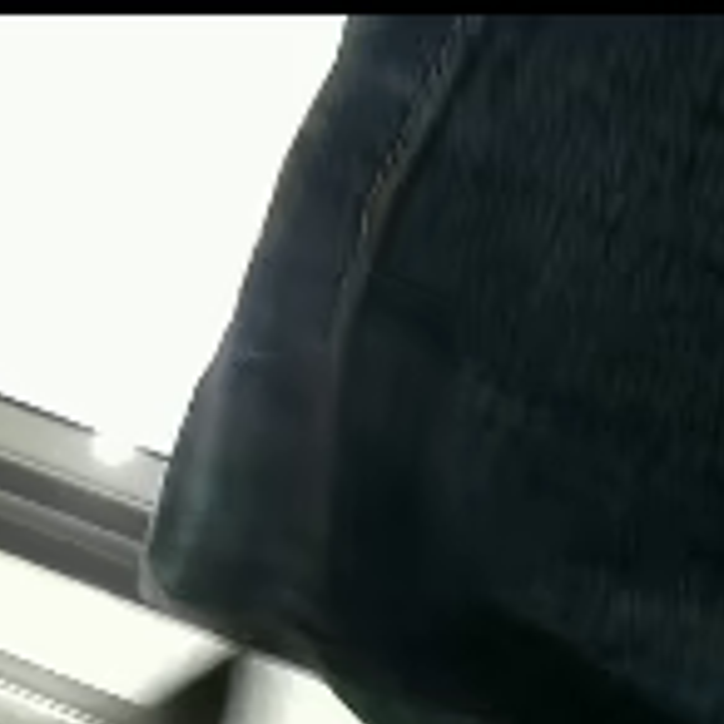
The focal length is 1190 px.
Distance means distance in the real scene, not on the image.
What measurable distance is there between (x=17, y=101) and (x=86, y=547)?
0.094 meters

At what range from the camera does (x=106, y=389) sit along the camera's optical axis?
24.3 cm

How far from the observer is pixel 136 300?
23.4cm

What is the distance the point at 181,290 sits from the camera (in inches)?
9.06

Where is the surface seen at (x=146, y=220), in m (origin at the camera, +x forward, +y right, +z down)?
(0.227, -0.041, -0.027)

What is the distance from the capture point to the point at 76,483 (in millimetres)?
253

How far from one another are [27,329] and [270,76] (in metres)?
0.075

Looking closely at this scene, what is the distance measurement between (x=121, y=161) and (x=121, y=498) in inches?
2.81

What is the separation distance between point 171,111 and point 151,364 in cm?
5.0

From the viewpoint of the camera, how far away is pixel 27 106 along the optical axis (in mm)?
227

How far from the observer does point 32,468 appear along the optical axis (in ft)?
0.838

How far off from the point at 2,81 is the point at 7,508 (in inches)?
3.63

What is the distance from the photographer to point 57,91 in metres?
0.224

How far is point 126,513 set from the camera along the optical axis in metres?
0.251

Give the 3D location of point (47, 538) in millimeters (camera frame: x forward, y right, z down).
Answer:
(259, -69, 39)

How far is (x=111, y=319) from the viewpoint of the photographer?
23.7 centimetres

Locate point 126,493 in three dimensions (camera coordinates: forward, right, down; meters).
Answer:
(0.250, -0.050, 0.028)

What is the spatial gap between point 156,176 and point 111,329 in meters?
0.034
